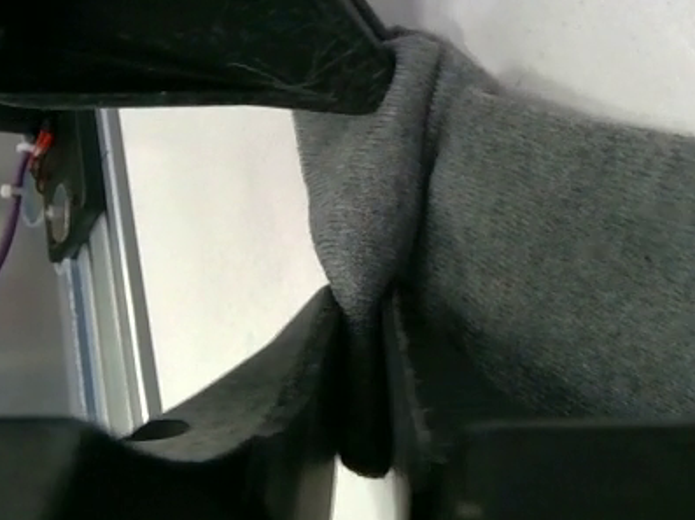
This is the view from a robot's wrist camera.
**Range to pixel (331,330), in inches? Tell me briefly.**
From the viewpoint of this photo, pixel (331,330) is 4.7 in away.

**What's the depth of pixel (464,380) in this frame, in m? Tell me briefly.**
The camera sees pixel (464,380) at a depth of 0.091 m.

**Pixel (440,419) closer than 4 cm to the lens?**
No

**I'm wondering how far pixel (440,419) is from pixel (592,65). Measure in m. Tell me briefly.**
The distance separating pixel (592,65) and pixel (440,419) is roughly 0.068 m.

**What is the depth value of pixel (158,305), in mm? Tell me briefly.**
Relative to the camera, pixel (158,305) sits at a depth of 274 mm.

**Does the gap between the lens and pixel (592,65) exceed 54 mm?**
Yes

